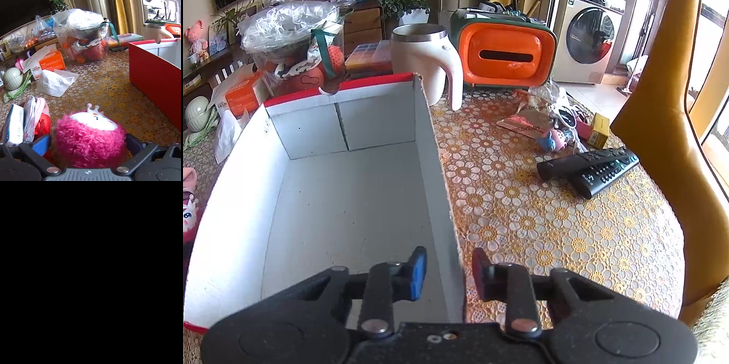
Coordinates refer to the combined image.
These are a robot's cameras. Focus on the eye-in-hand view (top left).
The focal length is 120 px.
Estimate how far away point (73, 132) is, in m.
0.13
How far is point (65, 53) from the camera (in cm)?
44.1
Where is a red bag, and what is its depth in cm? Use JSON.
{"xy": [43, 126], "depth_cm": 16.9}
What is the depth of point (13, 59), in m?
1.47
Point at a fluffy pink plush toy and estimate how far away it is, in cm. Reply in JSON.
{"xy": [89, 135], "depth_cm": 12.5}
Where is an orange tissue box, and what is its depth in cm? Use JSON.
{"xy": [51, 61], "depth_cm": 40.2}
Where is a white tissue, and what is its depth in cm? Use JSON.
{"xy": [55, 83], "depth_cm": 35.2}
